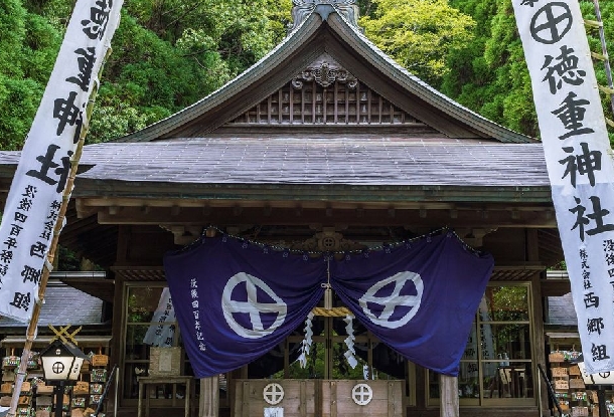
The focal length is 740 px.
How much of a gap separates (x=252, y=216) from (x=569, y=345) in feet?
18.2

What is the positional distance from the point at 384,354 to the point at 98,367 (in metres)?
4.32

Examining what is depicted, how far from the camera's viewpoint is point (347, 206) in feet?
30.2

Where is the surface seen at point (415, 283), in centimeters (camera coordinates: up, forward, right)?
(-97, 943, 139)

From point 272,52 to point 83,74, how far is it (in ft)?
16.9

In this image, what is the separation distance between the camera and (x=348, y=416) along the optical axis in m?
9.25

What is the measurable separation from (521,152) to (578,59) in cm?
316

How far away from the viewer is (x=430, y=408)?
34.8 ft

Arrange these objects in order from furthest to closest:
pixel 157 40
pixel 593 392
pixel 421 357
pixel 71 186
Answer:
pixel 157 40 > pixel 593 392 > pixel 421 357 > pixel 71 186

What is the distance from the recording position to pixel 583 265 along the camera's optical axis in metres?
7.89

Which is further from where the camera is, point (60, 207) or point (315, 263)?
point (315, 263)

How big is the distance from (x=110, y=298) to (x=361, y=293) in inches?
281

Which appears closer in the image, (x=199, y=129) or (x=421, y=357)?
(x=421, y=357)

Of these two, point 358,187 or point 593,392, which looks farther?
point 593,392

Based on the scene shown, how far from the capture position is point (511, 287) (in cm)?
1111

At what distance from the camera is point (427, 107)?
499 inches

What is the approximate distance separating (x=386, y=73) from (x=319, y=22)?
57.8 inches

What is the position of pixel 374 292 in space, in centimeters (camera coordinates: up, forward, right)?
(-108, 940, 87)

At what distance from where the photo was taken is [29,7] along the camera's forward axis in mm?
21624

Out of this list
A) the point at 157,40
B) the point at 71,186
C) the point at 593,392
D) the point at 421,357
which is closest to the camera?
the point at 71,186

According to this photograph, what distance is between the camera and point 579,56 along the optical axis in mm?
8425

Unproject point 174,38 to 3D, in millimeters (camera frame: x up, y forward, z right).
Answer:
(6143, 26764, -4775)

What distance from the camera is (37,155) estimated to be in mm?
7767
